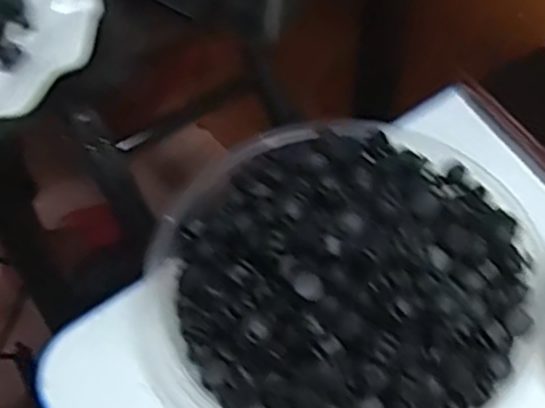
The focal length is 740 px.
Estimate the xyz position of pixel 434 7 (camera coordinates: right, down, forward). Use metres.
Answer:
(0.132, -0.159, 0.614)

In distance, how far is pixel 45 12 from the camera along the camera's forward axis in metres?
0.479

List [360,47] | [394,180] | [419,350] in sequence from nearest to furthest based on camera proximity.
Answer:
[419,350]
[394,180]
[360,47]

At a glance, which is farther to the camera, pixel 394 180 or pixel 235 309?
pixel 394 180

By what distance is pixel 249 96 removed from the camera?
25.24 inches

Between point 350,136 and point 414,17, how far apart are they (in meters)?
0.164

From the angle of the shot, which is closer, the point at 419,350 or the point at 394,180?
the point at 419,350

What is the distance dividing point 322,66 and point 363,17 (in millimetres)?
51

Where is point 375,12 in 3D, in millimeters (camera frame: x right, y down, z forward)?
(84, -156, 615)

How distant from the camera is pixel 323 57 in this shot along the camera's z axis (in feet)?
2.043

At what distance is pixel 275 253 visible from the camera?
0.427 metres

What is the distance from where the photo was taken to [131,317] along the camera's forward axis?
1.497 ft

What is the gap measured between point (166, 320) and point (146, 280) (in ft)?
0.099

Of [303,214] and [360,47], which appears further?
[360,47]

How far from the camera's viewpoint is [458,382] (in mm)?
400

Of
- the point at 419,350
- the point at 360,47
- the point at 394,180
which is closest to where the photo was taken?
the point at 419,350

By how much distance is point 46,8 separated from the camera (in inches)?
18.91

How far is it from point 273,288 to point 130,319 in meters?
0.094

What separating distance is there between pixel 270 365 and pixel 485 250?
0.479 feet

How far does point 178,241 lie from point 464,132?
23.0 cm

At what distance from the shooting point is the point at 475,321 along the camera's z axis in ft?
1.380

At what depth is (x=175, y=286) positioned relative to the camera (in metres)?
0.464

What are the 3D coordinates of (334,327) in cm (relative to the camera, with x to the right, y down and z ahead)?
(3.4, 6.9, 40.9)
